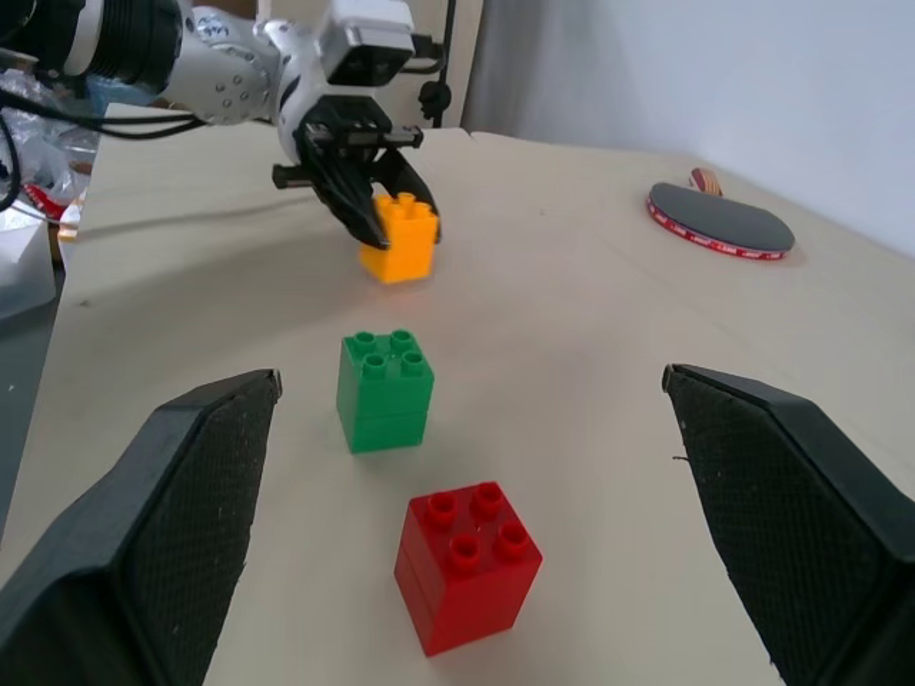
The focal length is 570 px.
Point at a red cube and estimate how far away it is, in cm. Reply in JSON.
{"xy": [468, 558], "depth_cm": 16.4}
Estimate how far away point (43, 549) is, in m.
0.06
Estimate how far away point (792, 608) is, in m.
0.07
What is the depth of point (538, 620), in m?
0.19
